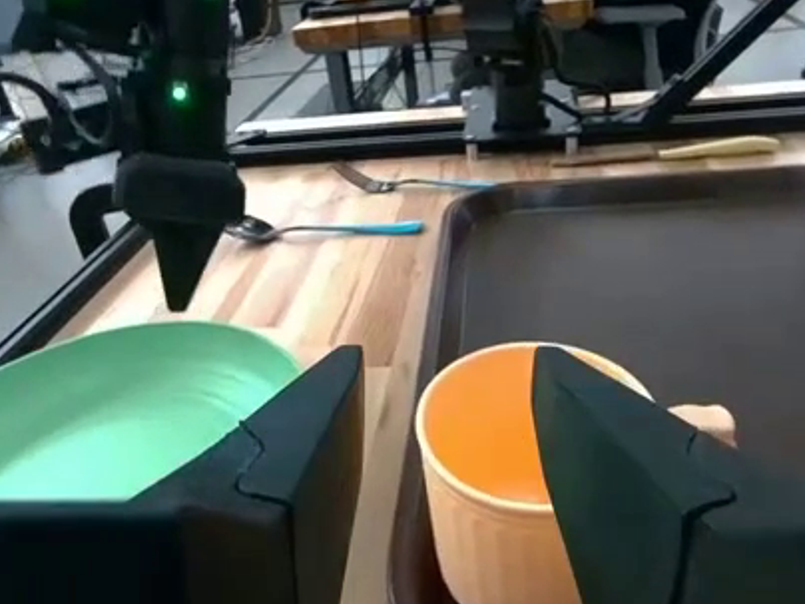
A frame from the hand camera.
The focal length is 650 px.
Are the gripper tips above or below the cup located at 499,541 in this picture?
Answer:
above
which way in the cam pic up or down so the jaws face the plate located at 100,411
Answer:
down
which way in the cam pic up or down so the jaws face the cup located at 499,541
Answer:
down
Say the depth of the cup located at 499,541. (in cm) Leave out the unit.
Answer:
20.3
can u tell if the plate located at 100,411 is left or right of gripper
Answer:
left
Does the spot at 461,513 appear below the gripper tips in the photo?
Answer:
yes
